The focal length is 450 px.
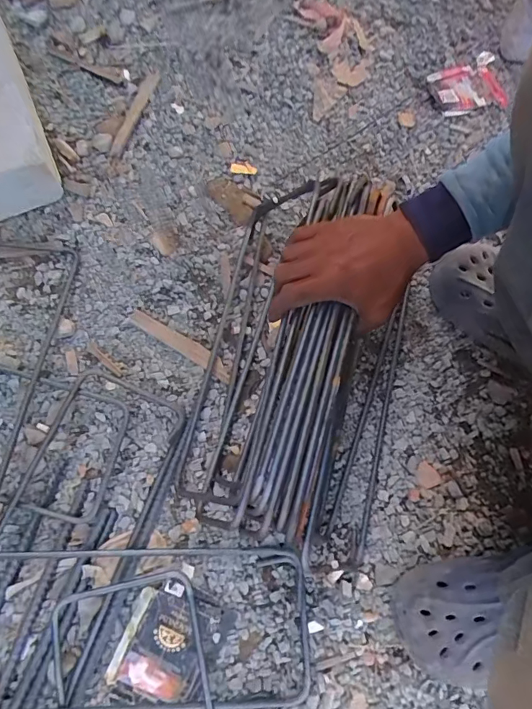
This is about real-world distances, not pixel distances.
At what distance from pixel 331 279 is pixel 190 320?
0.719ft

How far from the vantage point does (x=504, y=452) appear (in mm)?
515

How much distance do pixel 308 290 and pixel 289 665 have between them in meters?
0.360

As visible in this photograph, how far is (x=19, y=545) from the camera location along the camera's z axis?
0.468 meters

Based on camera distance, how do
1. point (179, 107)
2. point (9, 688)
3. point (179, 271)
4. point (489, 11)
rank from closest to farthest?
point (9, 688) → point (179, 271) → point (179, 107) → point (489, 11)

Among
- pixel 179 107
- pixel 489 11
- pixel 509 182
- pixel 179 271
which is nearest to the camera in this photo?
pixel 509 182

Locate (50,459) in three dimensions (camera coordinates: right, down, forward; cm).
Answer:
(-23.6, 11.4, 49.6)

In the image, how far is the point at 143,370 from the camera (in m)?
0.533

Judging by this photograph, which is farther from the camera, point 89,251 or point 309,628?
point 89,251

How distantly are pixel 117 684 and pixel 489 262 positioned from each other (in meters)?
0.583

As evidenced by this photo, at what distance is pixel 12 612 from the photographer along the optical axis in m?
0.443

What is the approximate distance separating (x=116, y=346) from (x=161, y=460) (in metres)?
0.149

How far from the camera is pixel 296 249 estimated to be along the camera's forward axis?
436mm

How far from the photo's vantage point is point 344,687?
43.4 centimetres

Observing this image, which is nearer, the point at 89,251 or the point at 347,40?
the point at 89,251

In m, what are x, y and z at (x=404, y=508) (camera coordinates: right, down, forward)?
(0.150, 0.166, 0.490)

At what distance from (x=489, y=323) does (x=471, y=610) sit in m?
0.300

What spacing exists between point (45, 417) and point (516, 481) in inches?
20.89

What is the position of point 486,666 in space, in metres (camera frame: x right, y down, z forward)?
(0.196, 0.278, 0.405)

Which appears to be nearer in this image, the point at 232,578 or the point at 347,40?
the point at 232,578

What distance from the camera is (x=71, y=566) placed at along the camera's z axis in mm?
457

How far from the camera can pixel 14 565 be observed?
45.7 centimetres

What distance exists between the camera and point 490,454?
0.515 metres
